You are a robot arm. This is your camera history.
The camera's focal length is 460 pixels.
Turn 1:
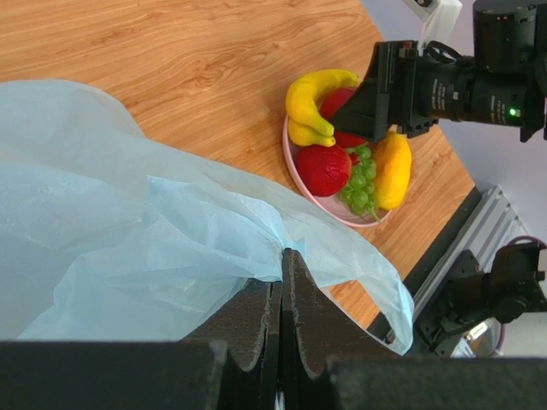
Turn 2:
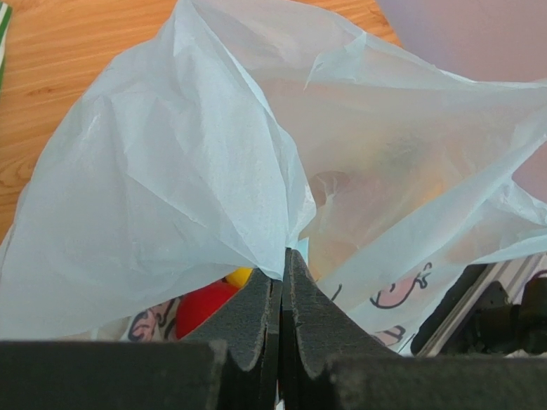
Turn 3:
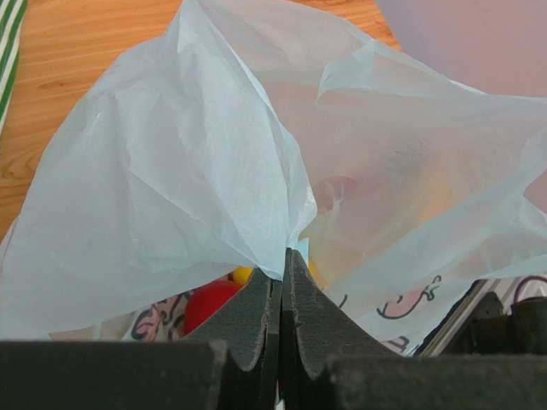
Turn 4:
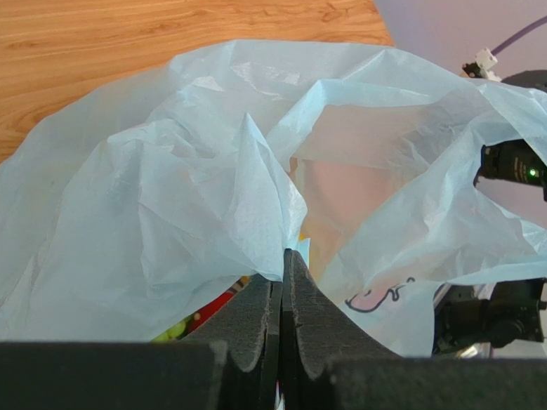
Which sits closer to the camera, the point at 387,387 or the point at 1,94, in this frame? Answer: point at 387,387
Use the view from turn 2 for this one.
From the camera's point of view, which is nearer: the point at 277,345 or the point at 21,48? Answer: point at 277,345
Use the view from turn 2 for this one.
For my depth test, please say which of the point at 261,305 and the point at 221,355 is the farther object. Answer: point at 261,305
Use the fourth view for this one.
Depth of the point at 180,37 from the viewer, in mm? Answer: 516
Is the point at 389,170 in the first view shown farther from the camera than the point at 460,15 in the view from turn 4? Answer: No.
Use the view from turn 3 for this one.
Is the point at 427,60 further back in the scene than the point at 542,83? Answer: Yes.
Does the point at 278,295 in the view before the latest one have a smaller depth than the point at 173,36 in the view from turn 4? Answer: Yes.
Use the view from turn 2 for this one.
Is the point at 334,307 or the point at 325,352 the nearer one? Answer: point at 325,352
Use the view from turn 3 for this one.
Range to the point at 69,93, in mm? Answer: 447
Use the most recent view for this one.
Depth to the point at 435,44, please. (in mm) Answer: 819
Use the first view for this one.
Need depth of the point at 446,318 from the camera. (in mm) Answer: 639
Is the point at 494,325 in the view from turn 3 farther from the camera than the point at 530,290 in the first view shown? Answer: Yes.
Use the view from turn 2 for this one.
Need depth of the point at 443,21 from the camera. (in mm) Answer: 803
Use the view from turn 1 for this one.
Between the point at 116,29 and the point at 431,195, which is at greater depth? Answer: point at 431,195
